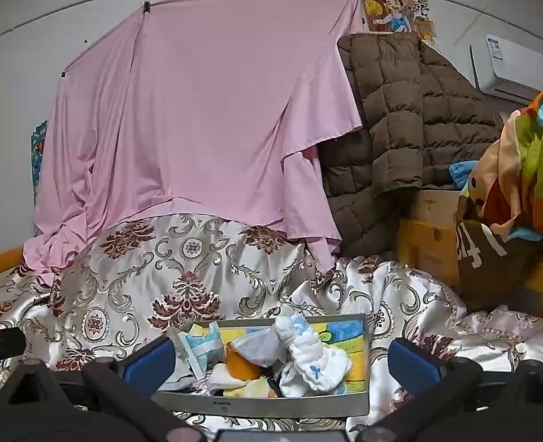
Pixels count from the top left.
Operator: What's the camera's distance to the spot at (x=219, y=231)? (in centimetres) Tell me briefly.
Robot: The estimated depth of the spot at (x=219, y=231) from the camera is 84.7 centimetres.
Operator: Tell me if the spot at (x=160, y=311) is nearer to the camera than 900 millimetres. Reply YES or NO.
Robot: YES
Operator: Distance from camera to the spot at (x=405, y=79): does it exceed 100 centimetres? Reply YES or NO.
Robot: NO
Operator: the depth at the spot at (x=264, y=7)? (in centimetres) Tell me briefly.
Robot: Along the camera's viewing axis, the spot at (x=264, y=7) is 119.2 centimetres out.
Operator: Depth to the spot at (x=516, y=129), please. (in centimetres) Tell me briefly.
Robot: The depth of the spot at (x=516, y=129) is 33.1 centimetres.
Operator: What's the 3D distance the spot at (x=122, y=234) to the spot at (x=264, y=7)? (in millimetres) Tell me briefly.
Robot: The distance of the spot at (x=122, y=234) from the spot at (x=264, y=7) is about 1056 millimetres.
